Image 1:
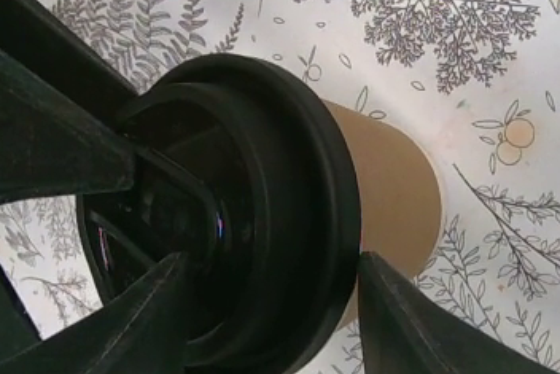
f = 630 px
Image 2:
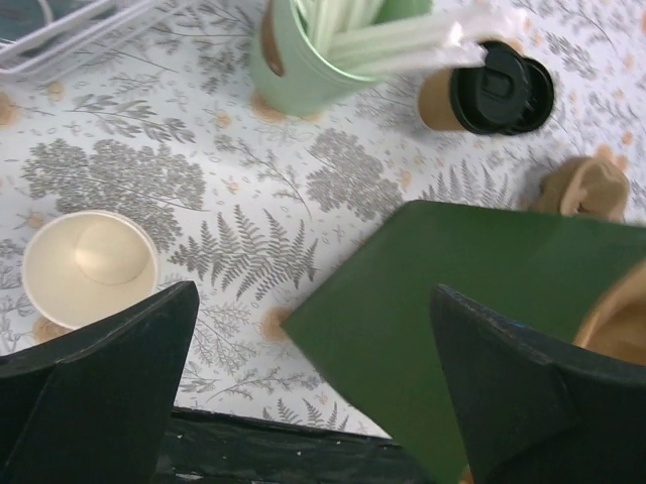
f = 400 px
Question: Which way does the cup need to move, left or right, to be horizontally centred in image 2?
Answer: right

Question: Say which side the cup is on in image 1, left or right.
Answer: right

